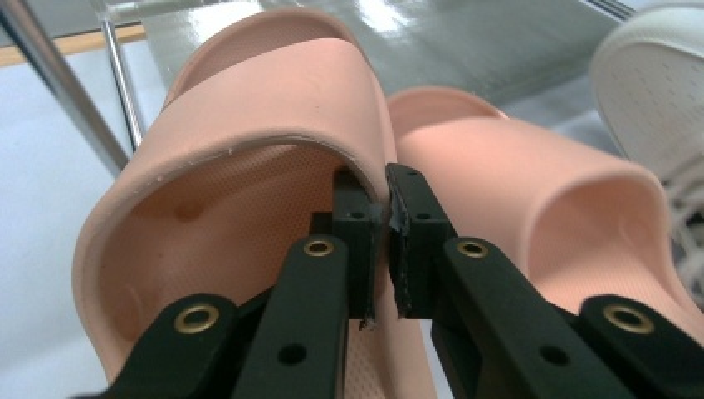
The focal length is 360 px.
<question>depth from camera for the point at (30,138)
(Unit: centimeters) Leave out the unit.</question>
<answer>24.1</answer>
<question>Estimate the distance that separates the point at (47,64) and the point at (565,273). (Unit: centimeters) Leave out the unit.</question>
<answer>22.5</answer>
<question>The point at (447,241) to the point at (5,286), how far in centimeters? Leave out the unit.</question>
<answer>22.6</answer>
<question>Depth estimate for the point at (598,44), please. (Unit: centimeters) Leave out the unit.</question>
<answer>33.7</answer>
<question>Find the distance between the point at (5,286) and the camera. (Unit: centimeters) Leave out the unit.</question>
<answer>18.2</answer>
<question>Is the point at (47,64) located more distant from the camera compared to the point at (435,19)?</question>
<answer>No</answer>
<question>Is the point at (447,241) further away from the camera than the point at (565,273)?</question>
<answer>No</answer>
<question>Measure the point at (30,138) to the point at (435,19), straight line. (Unit: centimeters) Leave out the unit.</question>
<answer>34.6</answer>
